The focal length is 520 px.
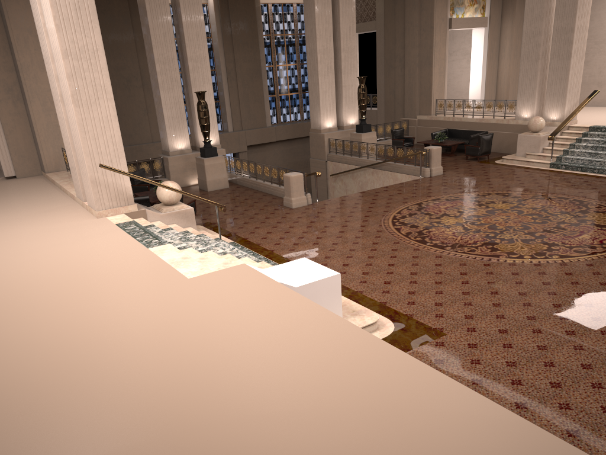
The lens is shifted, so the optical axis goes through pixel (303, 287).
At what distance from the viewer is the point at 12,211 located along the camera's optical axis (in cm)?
1048

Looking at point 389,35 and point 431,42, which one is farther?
point 389,35

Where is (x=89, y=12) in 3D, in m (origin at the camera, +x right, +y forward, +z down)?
(-3.45, 8.44, -4.45)

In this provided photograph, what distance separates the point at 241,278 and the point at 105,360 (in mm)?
2046

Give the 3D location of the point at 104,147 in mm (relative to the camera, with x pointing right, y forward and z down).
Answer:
(-3485, 9152, -2448)

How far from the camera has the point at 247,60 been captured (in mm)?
23665

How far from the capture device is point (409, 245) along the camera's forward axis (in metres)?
9.83

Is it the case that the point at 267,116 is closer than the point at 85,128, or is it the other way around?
the point at 85,128

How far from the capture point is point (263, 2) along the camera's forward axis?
23912 millimetres

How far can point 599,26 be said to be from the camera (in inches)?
785

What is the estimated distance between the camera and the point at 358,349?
14.7ft

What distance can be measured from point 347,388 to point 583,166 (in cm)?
1356

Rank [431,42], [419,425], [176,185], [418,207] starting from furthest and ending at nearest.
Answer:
1. [431,42]
2. [418,207]
3. [176,185]
4. [419,425]

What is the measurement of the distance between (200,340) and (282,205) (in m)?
8.99

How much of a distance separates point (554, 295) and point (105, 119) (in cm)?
779

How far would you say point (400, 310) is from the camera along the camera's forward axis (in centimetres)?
730

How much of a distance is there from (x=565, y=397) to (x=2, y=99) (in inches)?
573

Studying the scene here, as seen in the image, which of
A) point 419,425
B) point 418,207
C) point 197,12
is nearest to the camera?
point 419,425

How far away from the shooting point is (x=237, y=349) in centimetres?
462

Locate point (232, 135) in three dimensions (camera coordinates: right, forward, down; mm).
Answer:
(-3251, 23965, -6981)

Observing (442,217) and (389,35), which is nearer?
(442,217)

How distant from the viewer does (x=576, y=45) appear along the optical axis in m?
15.5

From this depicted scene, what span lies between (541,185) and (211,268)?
10.1 meters
